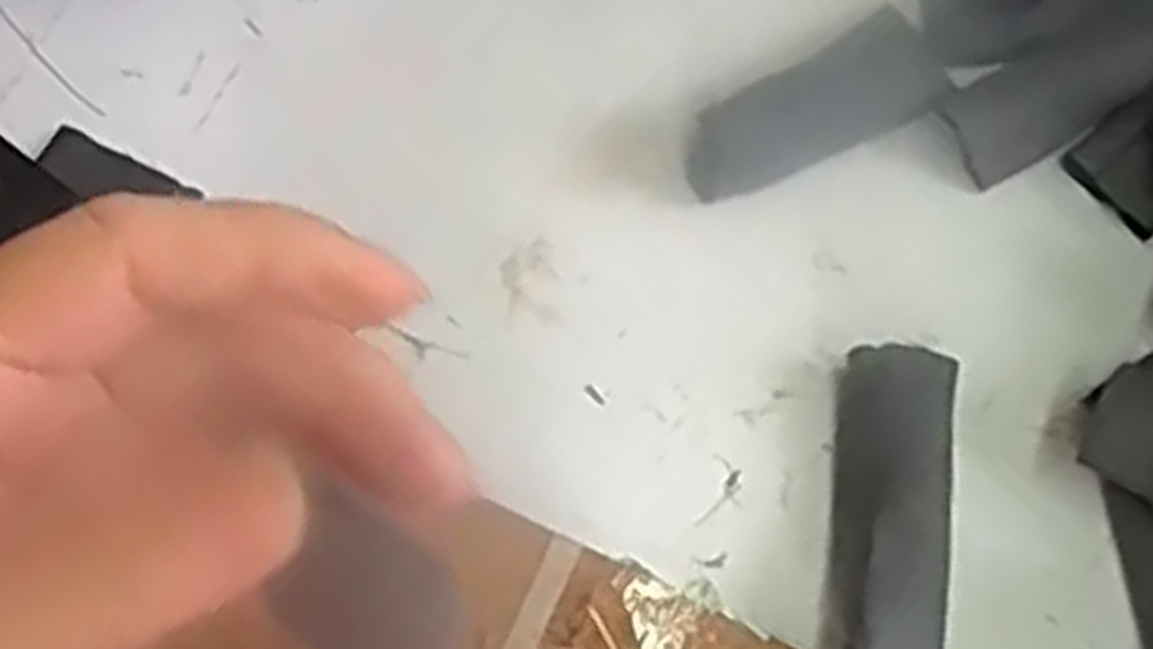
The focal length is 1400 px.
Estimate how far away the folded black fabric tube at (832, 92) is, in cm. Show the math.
Edges: (689, 182), (927, 45)
Physical span ≈ 9.5 cm
Apparent span = √((927 − 689)² + (182 − 45)²) = 275 px
Distance = focal length × physical span / apparent span = 1400 × 9.5 / 275 = 48.4 cm
